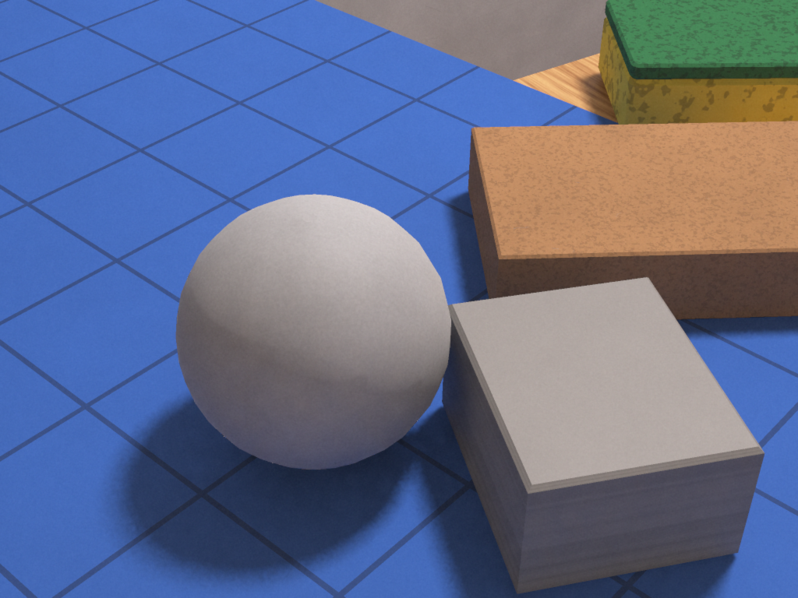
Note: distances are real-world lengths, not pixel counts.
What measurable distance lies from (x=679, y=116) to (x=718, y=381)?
0.131 meters

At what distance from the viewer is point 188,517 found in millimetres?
298

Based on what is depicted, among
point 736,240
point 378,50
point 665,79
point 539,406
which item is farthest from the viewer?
point 378,50

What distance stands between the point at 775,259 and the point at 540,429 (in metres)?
0.114

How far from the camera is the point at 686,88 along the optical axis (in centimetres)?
43.0

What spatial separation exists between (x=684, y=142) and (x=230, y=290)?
7.13 inches

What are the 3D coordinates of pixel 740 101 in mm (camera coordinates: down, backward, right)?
(-69, -434, 120)

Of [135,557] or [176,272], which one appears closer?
[135,557]

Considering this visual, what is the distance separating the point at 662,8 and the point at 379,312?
0.789 ft

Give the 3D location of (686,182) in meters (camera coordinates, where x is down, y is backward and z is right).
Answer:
(-0.035, -0.374, 0.087)

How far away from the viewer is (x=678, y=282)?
1.152 ft

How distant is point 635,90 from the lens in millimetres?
429

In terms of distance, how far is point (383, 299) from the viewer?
274 mm

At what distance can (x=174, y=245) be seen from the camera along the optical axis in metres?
0.387

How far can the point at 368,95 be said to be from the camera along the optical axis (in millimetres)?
466

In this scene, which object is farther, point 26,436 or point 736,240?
point 736,240

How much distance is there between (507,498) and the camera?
0.276m
